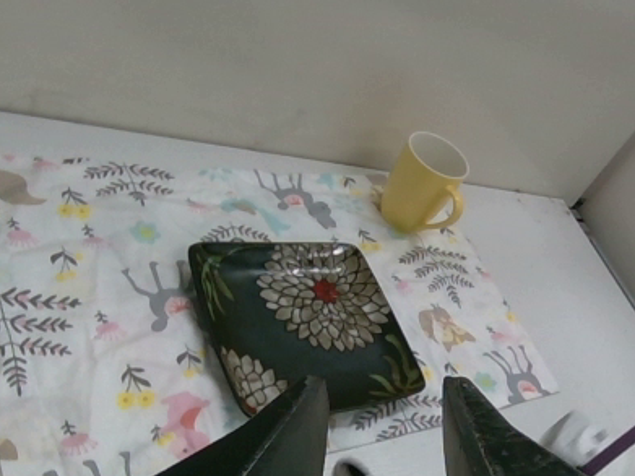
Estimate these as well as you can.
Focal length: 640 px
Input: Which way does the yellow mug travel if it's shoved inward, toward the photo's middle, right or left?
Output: left
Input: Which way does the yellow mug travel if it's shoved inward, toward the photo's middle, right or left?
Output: left
